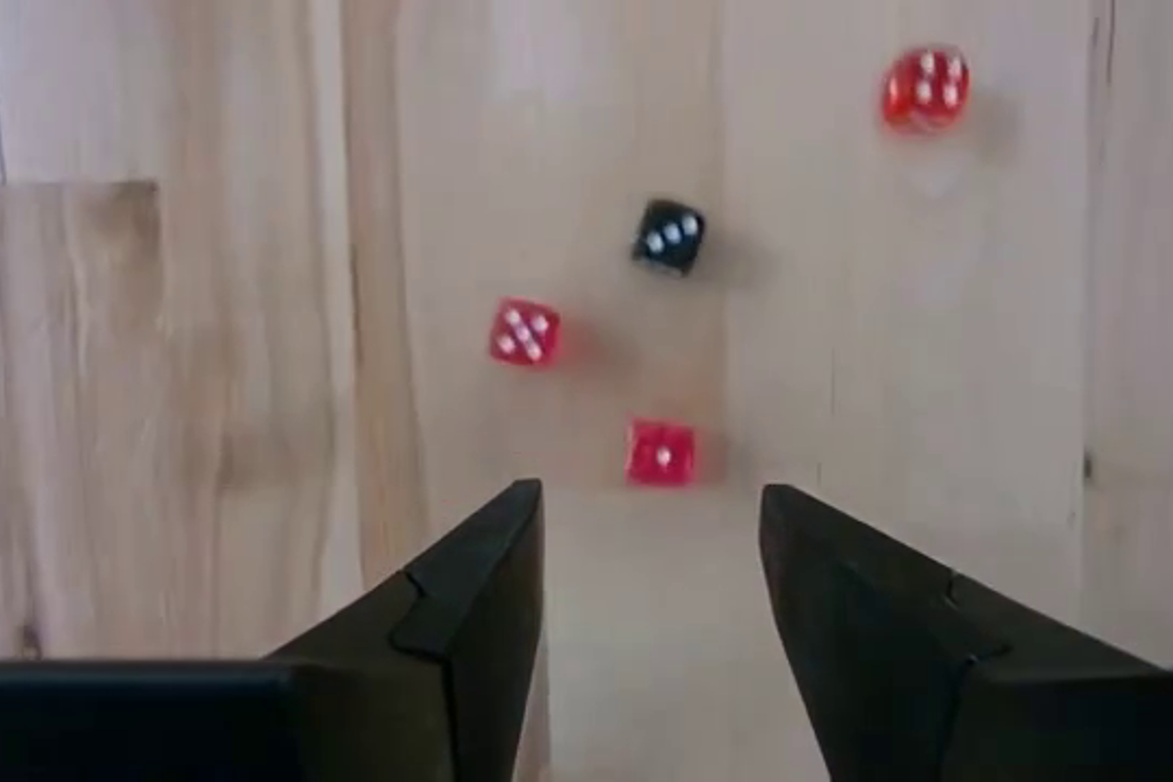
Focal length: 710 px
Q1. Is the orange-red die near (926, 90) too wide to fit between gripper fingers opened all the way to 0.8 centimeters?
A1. Yes

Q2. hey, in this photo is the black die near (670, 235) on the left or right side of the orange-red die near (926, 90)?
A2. left

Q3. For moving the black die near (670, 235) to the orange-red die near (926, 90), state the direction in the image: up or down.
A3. up

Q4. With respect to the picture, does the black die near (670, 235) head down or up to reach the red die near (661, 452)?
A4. down

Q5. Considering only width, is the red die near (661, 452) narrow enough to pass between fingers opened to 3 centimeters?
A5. Yes

